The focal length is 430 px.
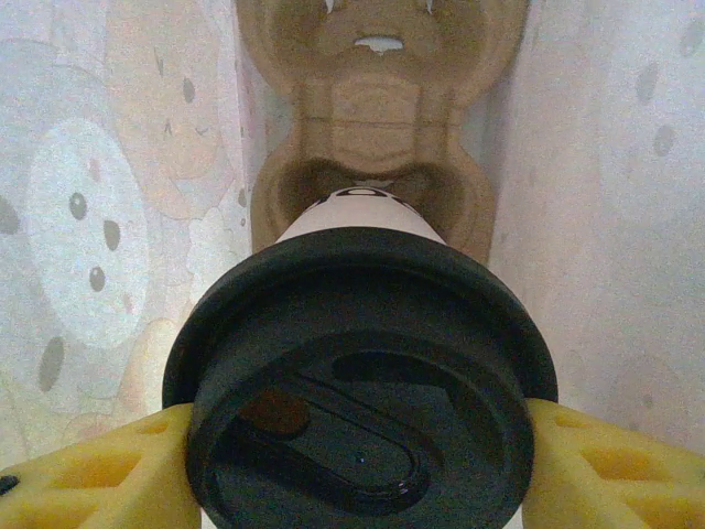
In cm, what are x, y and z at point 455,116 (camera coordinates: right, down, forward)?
(4.1, -6.0, 17.3)

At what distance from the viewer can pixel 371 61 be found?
0.589 feet

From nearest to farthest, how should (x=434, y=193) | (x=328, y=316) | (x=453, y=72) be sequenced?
1. (x=328, y=316)
2. (x=453, y=72)
3. (x=434, y=193)

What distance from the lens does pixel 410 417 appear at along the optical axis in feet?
0.260

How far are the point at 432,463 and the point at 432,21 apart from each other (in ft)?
0.605

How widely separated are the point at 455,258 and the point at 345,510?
56 millimetres

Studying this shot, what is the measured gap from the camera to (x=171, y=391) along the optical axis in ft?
0.296

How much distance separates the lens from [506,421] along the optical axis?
0.075 m

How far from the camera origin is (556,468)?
0.073 metres

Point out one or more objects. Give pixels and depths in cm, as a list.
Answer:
- brown pulp carrier (376, 132): 17.6 cm
- takeout coffee (362, 386): 7.7 cm

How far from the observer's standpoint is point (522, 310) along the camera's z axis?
0.085 m

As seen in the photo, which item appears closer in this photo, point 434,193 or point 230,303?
point 230,303

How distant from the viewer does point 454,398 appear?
0.252 feet

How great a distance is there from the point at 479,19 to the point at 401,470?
0.530 ft

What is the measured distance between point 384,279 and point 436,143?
114mm

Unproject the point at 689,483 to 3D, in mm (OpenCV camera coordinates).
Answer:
(48, 31, 61)

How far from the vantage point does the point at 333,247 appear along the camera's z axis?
0.078m

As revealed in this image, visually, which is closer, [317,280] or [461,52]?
[317,280]
